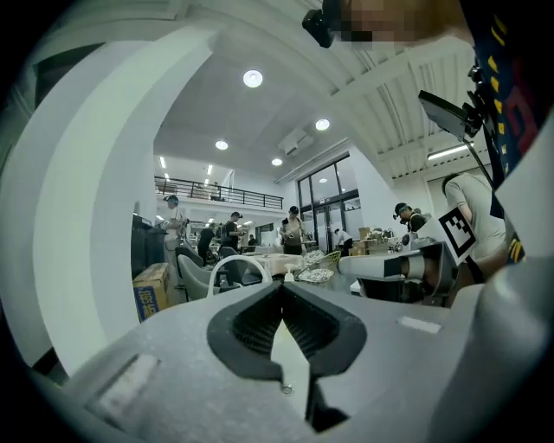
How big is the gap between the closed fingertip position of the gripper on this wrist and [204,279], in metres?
1.055

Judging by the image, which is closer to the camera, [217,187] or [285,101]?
[285,101]

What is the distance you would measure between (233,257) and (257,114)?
4903 millimetres

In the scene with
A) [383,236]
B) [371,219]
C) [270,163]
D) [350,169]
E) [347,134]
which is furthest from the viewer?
[270,163]

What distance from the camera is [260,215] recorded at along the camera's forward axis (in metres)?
6.274

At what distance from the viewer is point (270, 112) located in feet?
12.077

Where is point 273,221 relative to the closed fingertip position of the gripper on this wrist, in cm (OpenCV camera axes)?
(-25.1, 12.6, 683.4)

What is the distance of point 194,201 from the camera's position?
4.630 meters

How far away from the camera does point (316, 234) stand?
19.501 ft

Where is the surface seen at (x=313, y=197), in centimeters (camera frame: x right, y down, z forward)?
(179.1, -103.8, 630.6)

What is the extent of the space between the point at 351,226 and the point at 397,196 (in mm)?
2021

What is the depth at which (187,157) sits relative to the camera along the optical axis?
4.628m

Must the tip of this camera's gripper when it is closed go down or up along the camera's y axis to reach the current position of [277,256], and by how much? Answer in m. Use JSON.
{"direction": "down", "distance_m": 0.477}

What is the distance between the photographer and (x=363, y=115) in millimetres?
1376

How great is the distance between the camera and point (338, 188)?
5.258 metres

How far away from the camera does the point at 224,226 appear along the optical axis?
8.938 ft

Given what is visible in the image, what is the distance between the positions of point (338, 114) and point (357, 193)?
158.06 inches

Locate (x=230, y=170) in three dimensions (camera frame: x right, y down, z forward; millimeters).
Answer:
(-2296, -2382, 5979)

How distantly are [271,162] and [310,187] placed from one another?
2.319m

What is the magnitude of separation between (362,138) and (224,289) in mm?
2600

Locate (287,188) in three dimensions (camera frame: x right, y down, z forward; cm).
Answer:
(57.5, -172.4, 726.1)

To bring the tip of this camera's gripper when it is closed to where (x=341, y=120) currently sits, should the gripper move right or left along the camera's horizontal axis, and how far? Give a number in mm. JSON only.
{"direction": "right", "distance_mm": 834}

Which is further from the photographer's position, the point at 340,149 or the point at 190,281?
the point at 340,149

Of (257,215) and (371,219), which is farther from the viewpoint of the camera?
(257,215)

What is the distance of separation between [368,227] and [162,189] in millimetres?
7530

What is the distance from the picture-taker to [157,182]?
3.926 m

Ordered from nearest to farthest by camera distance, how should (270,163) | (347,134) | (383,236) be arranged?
(347,134), (383,236), (270,163)
